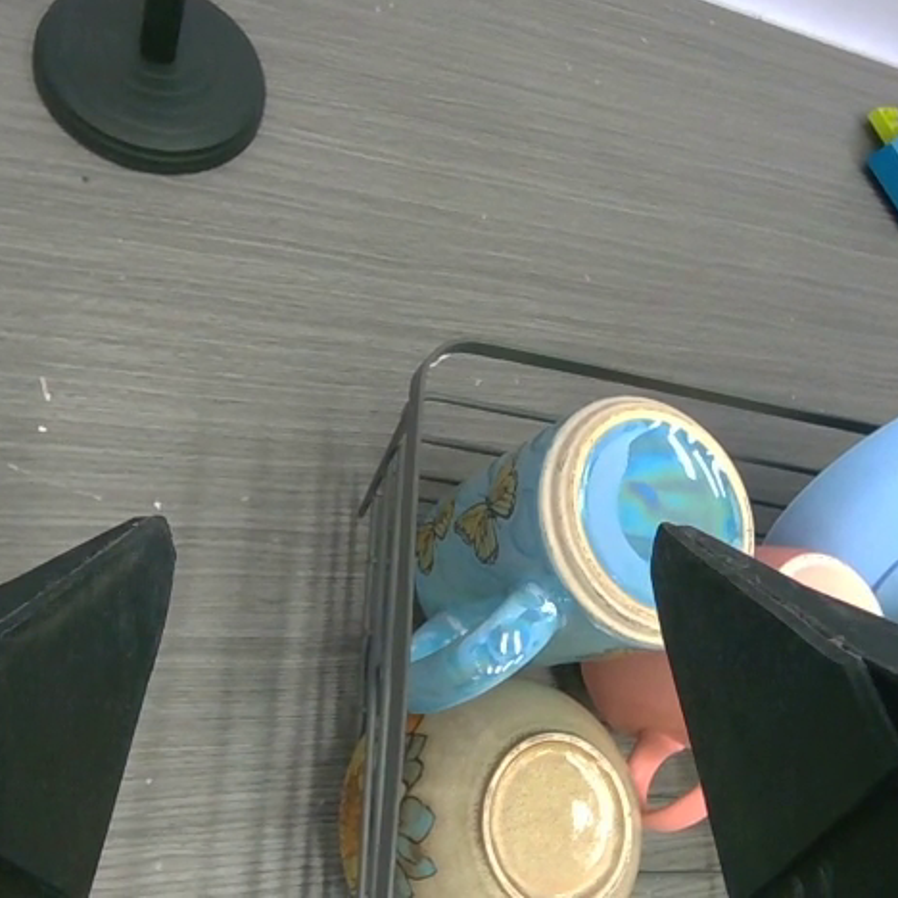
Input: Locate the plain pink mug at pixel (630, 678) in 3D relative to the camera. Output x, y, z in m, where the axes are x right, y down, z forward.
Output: (0.083, 0.097, 0.335)
